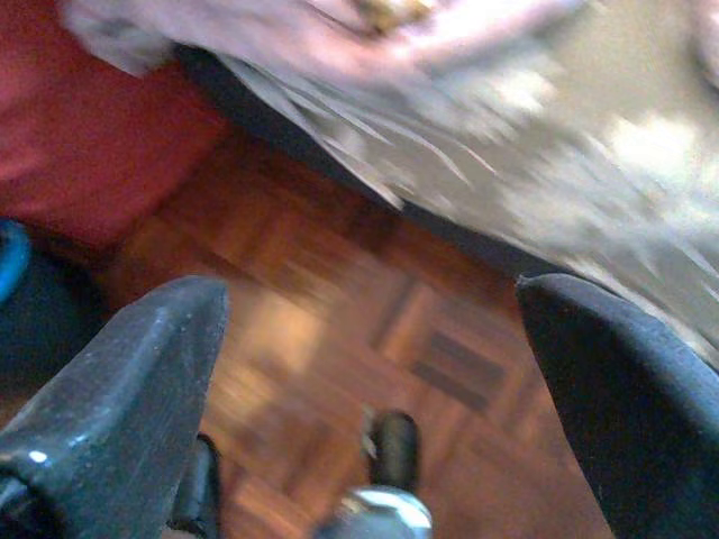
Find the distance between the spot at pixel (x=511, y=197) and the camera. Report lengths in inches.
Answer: 15.1 in
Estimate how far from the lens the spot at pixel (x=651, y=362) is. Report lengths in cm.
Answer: 6.4 cm
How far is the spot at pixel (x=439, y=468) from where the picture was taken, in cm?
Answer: 63.3 cm
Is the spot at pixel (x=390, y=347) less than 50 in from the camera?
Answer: yep
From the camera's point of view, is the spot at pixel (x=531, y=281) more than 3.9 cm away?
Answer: yep
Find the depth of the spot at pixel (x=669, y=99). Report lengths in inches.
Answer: 10.0 in
